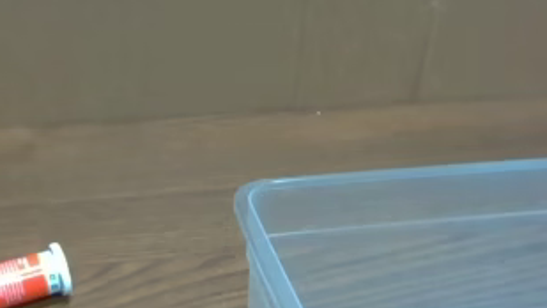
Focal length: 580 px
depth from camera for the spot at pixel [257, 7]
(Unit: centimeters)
59.7 centimeters

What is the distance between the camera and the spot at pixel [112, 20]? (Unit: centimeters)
55.6 centimeters

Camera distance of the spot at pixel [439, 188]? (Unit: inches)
13.4 inches

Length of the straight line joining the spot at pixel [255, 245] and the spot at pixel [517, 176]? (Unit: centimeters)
17.2 centimeters

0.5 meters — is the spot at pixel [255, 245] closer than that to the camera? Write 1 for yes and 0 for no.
1

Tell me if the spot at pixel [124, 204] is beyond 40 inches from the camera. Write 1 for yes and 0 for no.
0

